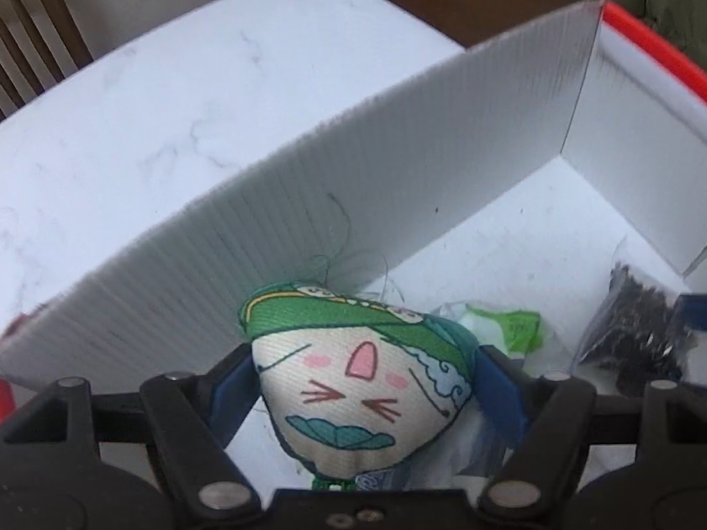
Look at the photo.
**Could you tell me the width of the green-haired face toy at x=362, y=383?**
about 2.3 in

**What's the distance to the green-haired face toy at x=362, y=383 from the camera position?**
about 5.0 in

